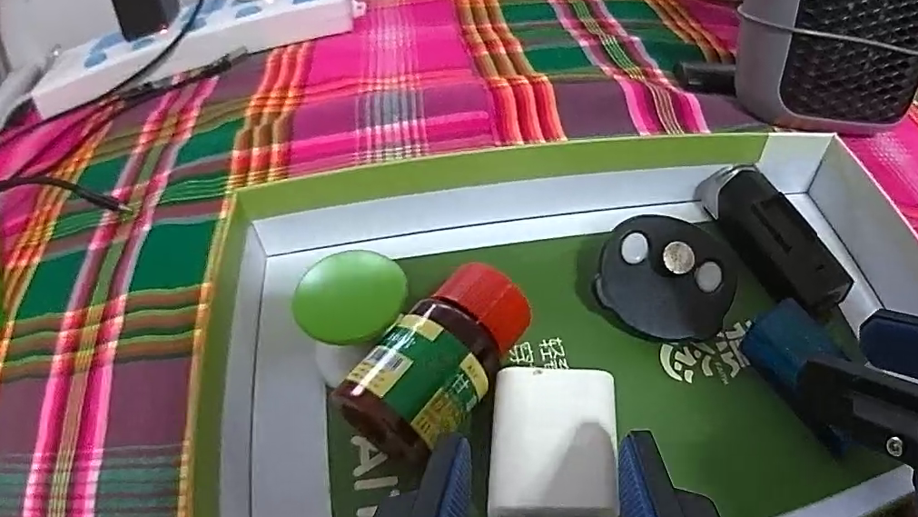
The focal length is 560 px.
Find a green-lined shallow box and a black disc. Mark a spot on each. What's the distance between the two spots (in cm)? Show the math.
Green-lined shallow box: at (251, 323), depth: about 17.0 cm
Black disc: at (666, 278), depth: about 17.7 cm
Difference across the image: about 13.8 cm
Depth difference = 17.7 - 17.0 = 0.7 cm
Straight-line distance = sqrt(difference across the image^2 + depth difference^2) = sqrt(13.8^2 + 0.7^2) = 13.8 cm
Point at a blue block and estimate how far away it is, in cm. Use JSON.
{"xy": [783, 346], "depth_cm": 16.5}
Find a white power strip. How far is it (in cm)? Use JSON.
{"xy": [197, 42], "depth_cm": 28.6}
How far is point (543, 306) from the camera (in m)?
0.187
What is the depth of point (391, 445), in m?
0.138
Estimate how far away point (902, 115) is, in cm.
25.4
